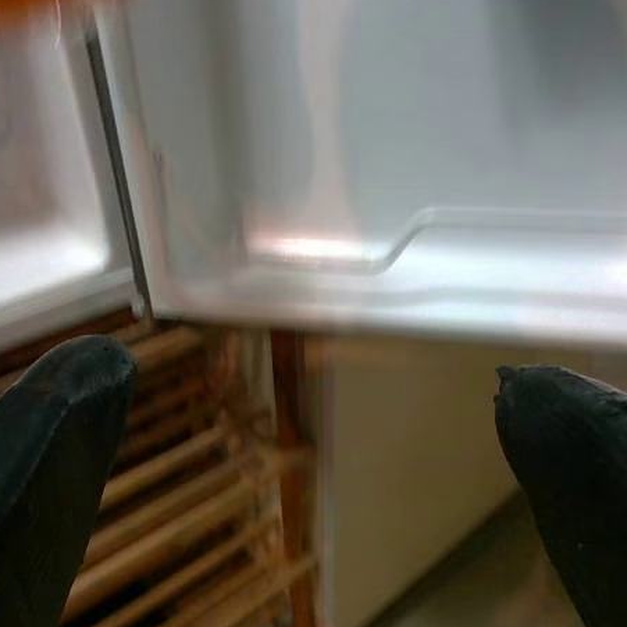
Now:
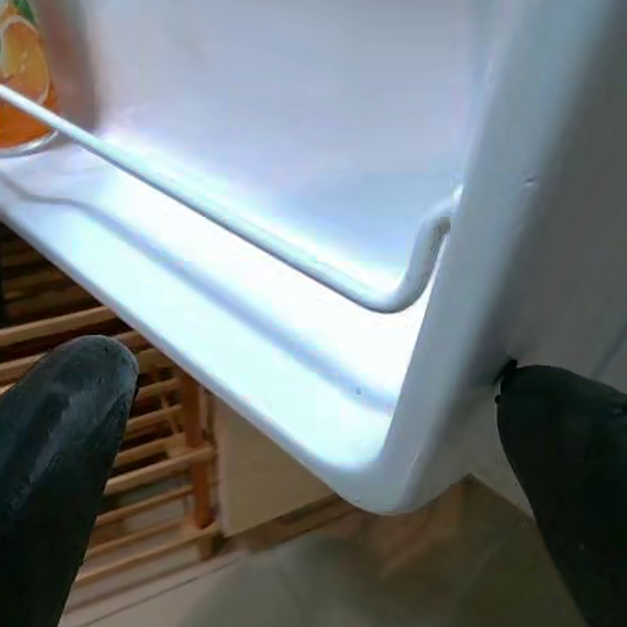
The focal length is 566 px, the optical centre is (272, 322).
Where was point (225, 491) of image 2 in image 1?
[329, 599]
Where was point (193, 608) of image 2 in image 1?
out of view
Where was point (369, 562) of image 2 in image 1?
out of view
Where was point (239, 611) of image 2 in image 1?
out of view
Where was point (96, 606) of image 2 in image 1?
out of view
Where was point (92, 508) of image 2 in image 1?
on the gripper
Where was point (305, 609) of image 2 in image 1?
out of view
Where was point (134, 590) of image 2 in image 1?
out of view
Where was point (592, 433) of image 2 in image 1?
on the gripper
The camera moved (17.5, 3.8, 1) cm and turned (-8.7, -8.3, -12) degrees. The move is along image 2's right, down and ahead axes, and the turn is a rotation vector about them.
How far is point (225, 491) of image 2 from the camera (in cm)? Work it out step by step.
In image 1: (329, 599)
Lens distortion: small
With the camera's turn undone = (329, 599) rotated by (8.7, 8.3, 12) degrees = (359, 517)
Disparity in x = 359 - 225 = 134 px
Pixels from centre = 359 - 272 = 87 px
Depth = (focal length * move right - pixels from centre * move ahead) / disparity = (566 * 17.5 - 87 * 1) / 134 = (9905 - 87) / 134 = 9818 / 134 = 73.3 cm
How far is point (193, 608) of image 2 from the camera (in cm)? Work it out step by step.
In image 1: out of view, so can't triangulate
Depth by eye ≈ 80.3 cm
